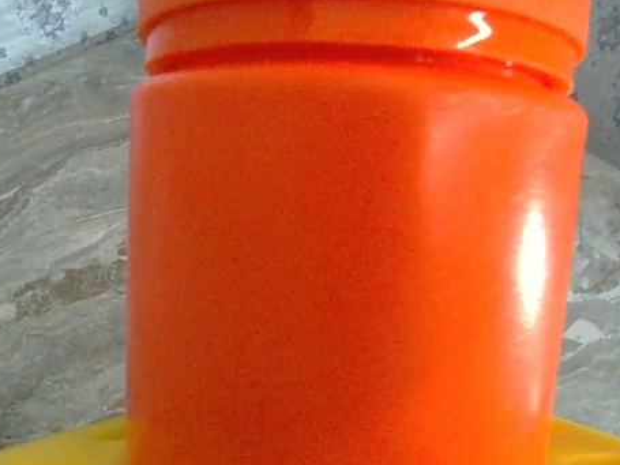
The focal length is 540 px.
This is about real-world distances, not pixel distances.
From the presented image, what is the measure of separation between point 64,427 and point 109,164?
0.21 m

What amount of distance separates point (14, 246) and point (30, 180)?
0.06 m

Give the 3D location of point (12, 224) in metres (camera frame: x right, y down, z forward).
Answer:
(-0.209, -0.006, 0.373)

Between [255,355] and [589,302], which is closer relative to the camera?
[255,355]

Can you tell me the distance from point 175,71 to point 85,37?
56.1cm

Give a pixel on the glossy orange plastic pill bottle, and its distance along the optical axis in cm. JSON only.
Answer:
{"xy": [346, 291], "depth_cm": 4.8}

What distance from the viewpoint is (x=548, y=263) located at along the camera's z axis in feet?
0.18

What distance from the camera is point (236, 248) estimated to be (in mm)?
49

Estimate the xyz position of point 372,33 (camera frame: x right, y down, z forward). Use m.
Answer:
(0.006, -0.018, 0.047)

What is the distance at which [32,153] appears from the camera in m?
0.42

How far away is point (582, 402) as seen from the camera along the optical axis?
14.15 inches

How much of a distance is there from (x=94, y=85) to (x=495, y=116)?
0.50m

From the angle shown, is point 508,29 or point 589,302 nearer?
point 508,29

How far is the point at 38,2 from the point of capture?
47.6 cm

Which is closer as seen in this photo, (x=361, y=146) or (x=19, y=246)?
(x=361, y=146)

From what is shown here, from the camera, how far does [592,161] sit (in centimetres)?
54.4

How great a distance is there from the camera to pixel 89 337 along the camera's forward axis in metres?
0.33

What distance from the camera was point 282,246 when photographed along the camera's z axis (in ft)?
0.16
